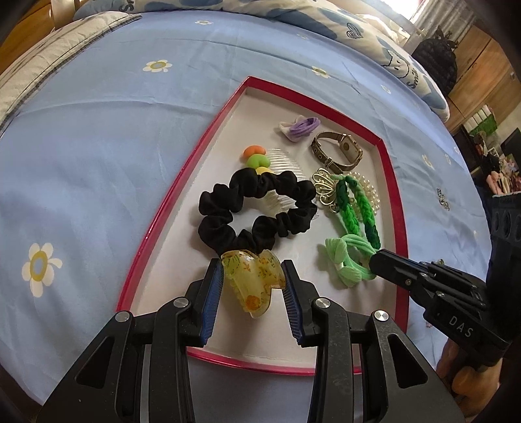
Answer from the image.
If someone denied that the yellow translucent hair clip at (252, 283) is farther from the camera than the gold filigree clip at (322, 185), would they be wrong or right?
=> right
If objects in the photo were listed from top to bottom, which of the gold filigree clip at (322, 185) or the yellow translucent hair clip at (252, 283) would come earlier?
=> the gold filigree clip
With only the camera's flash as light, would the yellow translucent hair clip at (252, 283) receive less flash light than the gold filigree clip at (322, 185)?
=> no
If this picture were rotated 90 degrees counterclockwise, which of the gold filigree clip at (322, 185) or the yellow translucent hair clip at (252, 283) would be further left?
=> the gold filigree clip
